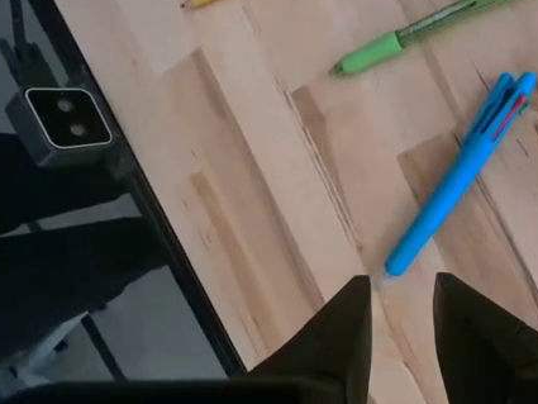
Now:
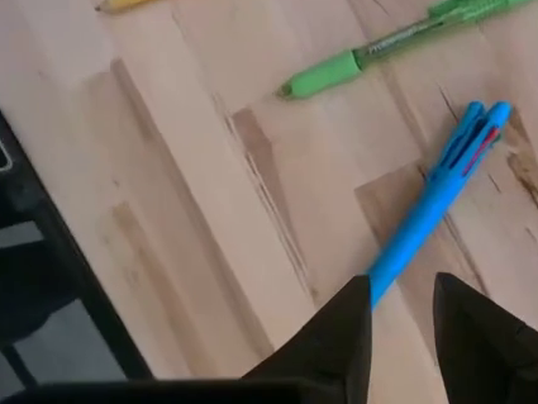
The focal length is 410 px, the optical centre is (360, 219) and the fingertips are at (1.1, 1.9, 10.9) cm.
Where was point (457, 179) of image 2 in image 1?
[487, 144]
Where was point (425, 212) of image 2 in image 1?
[459, 175]
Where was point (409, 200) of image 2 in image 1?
[445, 164]
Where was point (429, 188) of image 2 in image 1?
[463, 152]
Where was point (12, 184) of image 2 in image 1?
[111, 155]
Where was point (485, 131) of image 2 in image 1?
[513, 99]
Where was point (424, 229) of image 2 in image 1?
[458, 189]
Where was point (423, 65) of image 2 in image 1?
[458, 41]
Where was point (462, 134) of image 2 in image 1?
[493, 103]
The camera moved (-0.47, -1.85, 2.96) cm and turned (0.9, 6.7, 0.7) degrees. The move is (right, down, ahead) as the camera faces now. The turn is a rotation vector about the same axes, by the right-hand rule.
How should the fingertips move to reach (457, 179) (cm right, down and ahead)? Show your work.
Same point in image 1: (487, 144)
Lens distortion: small
Corrected for the turn = (487, 144) rotated by (-0.9, -6.7, -0.7) degrees = (435, 151)
Shift in y = 151 − 179 = -28 px
Pixels from centre = 151 − 219 = -68 px
Depth = (focal length × move down − pixels from centre × move ahead) ÷ shift = (410 × (-1.85) − (-68) × 2.96) ÷ (-28) = (-758.5 − (-201.28)) ÷ (-28) = -557.22 ÷ (-28) = 19.9 cm
Right of the camera = (x − centre x) × depth ÷ focal length = (457 − 360) × 19.9 ÷ 410 = 4.7 cm
Down from the camera = (y − centre y) × depth ÷ focal length = (179 − 219) × 19.9 ÷ 410 = -1.9 cm
From the fingertips = (right, down, depth) − fingertips = (4.7, -1.9, 19.9) − (1.1, 1.9, 10.9) = (3.6, -3.8, 9.0) cm
Between the fingers? no
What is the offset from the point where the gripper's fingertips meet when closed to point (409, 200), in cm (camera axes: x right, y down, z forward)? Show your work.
Same point in image 1: (445, 164)
Lens distortion: small
Corrected for the turn = (445, 164) rotated by (-0.9, -6.7, -0.7) degrees = (395, 171)
Shift in y = 171 − 200 = -29 px
Pixels from centre = 171 − 219 = -48 px
Depth = (focal length × move down − pixels from centre × move ahead) ÷ shift = (410 × (-1.85) − (-48) × 2.96) ÷ (-29) = (-758.5 − (-142.08)) ÷ (-29) = -616.42 ÷ (-29) = 21.3 cm
Right of the camera = (x − centre x) × depth ÷ focal length = (409 − 360) × 21.3 ÷ 410 = 2.5 cm
Down from the camera = (y − centre y) × depth ÷ focal length = (200 − 219) × 21.3 ÷ 410 = -1.0 cm
From the fingertips = (right, down, depth) − fingertips = (2.5, -1.0, 21.3) − (1.1, 1.9, 10.9) = (1.4, -2.9, 10.4) cm
Between the fingers? no
